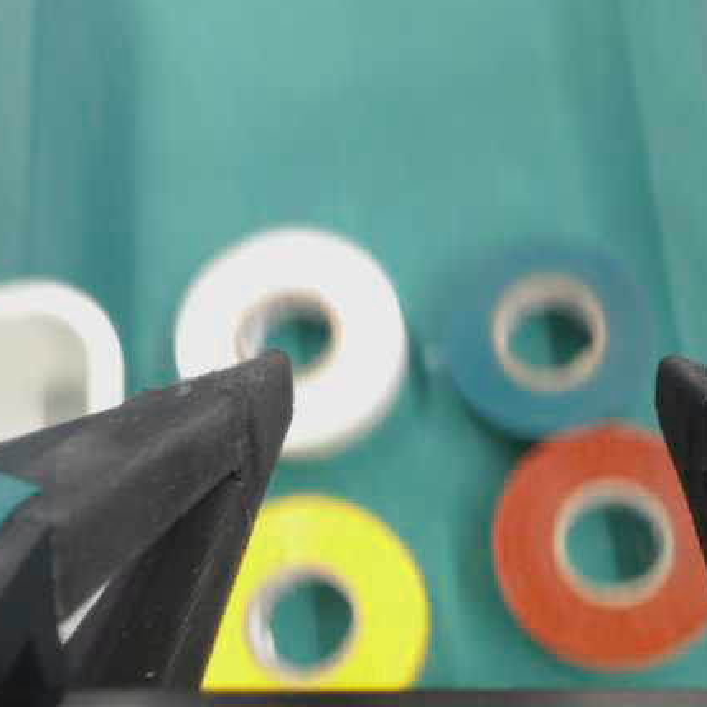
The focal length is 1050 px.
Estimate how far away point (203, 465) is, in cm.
12.8
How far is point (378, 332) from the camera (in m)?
0.356
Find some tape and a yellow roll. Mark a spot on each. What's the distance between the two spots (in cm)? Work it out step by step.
Tape: pixel (633, 625), depth ≈ 31.9 cm
Yellow roll: pixel (315, 536), depth ≈ 33.4 cm
Difference in the image plane ≈ 10.2 cm
Depth difference = 33.4 - 31.9 = 1.5 cm
Total distance = √(difference in the image plane² + depth difference²) = √(10.2² + 1.5²) = 10.3 cm
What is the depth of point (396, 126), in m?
0.409
